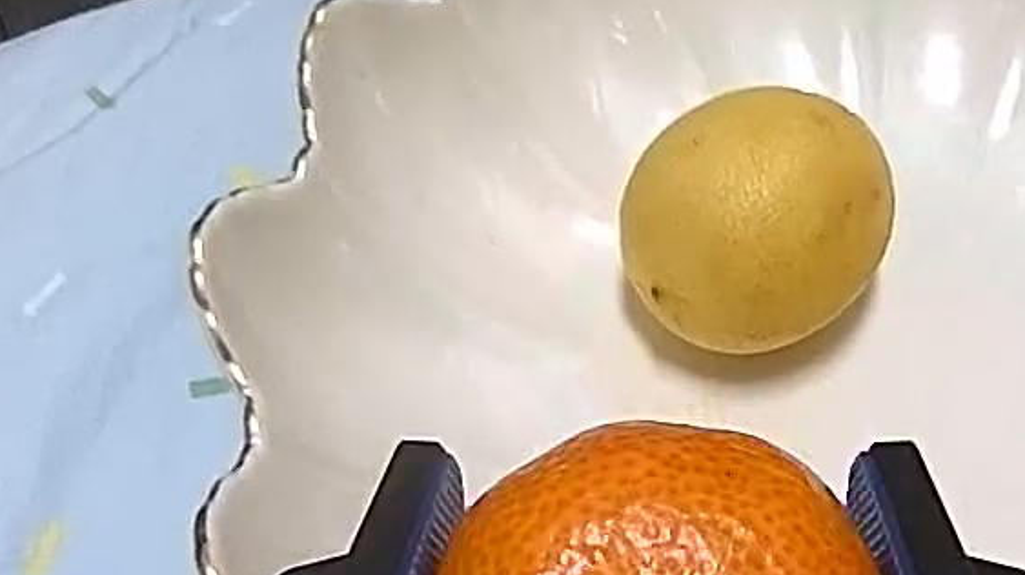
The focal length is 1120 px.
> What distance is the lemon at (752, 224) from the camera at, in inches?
8.6 inches
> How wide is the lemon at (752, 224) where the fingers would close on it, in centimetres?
5.7 centimetres
